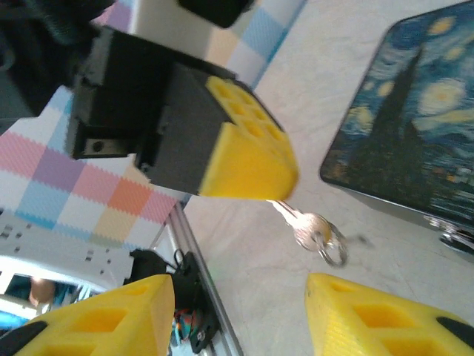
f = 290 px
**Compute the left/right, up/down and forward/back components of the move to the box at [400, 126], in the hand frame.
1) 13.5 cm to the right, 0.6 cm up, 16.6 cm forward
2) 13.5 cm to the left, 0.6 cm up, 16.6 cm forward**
1

